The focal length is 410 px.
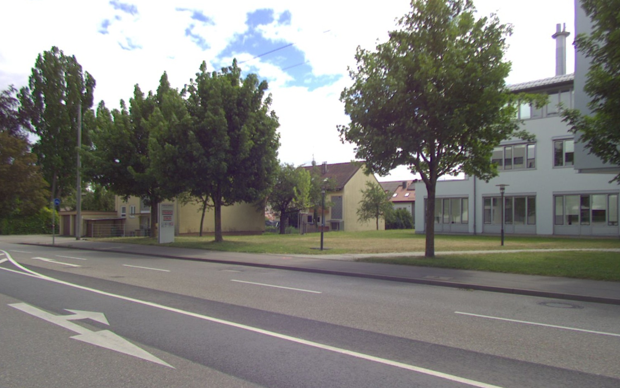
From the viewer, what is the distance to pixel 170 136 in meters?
21.3

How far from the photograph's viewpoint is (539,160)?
30.5 metres

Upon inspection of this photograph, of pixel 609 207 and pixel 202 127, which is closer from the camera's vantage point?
pixel 202 127

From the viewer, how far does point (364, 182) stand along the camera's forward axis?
62.4 meters

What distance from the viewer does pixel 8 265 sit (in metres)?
13.5

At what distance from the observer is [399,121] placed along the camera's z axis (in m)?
15.0

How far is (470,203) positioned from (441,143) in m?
20.2

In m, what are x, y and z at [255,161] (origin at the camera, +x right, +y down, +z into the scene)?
(-2.97, -1.69, 22.26)

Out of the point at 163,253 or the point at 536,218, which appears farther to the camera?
the point at 536,218

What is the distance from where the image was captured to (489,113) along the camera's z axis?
45.8ft

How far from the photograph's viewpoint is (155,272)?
12.3 metres

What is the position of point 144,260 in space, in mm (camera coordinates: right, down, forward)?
(-7011, 2727, 17159)

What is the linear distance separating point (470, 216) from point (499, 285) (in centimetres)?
2481

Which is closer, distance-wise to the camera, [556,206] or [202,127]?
[202,127]

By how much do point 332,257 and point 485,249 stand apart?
24.8 ft

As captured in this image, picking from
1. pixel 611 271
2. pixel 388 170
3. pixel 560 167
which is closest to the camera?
pixel 611 271

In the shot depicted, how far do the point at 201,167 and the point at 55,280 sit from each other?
40.6 ft

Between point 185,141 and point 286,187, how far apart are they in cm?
2134

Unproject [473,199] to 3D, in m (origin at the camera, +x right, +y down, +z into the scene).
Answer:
(12.98, 0.47, 33.24)

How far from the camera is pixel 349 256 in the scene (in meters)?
16.9

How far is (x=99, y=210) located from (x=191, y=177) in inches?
1418

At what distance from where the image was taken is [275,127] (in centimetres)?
2355

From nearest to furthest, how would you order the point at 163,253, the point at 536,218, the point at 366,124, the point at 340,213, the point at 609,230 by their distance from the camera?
the point at 366,124, the point at 163,253, the point at 609,230, the point at 536,218, the point at 340,213
